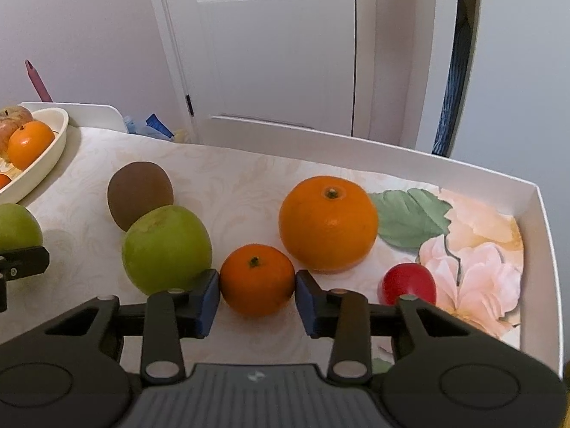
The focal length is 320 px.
Starting from the middle of the photo, should the arm slide right or left to touch the red tomato @ (413,279)?

right

Pushing the brown kiwi from its right side in the image, would it travel toward the middle or the edge of the photo?

the edge

A crop window is centered on the large orange @ (328,215). To re-center it on the brown kiwi, which way should it slide, right or left?

left

If this photo were flipped left-to-right, would the tangerine @ (256,275) appear to the right or left of the red tomato @ (413,279)?

right

